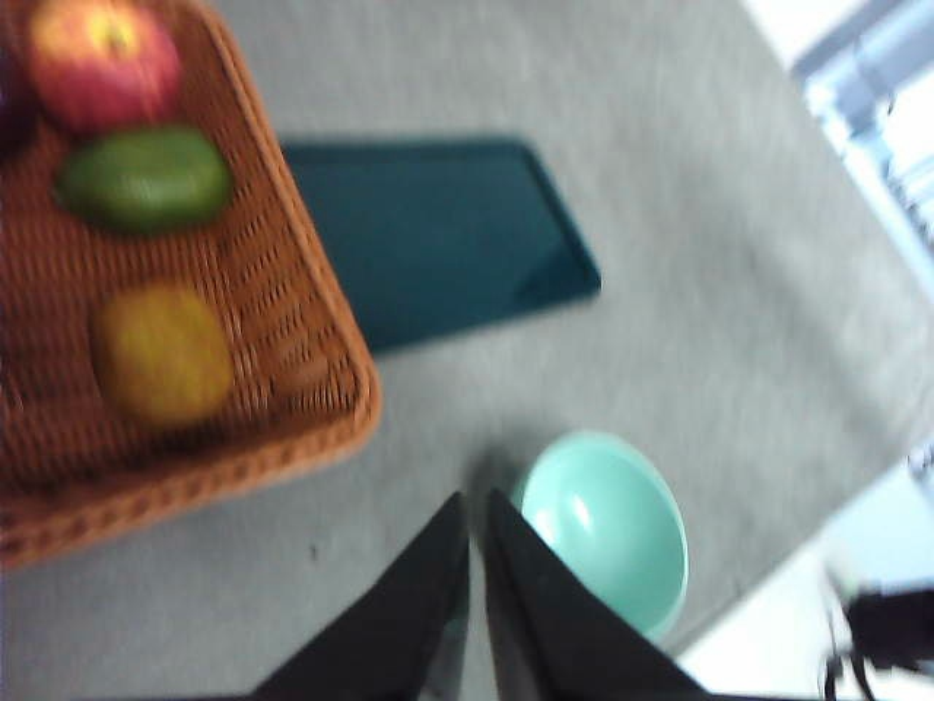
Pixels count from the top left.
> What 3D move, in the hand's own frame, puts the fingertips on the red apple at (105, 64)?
18.1 centimetres left, 8.8 centimetres up, 24.5 centimetres forward.
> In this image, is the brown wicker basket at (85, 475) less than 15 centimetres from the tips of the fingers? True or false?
False.
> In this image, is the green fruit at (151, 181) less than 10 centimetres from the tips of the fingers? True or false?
False.
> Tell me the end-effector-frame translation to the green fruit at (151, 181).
16.2 centimetres left, 3.4 centimetres up, 23.2 centimetres forward.
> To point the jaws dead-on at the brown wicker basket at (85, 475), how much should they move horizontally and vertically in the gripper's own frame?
18.1 centimetres left, 8.9 centimetres down.
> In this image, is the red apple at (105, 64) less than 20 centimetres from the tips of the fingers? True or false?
False.
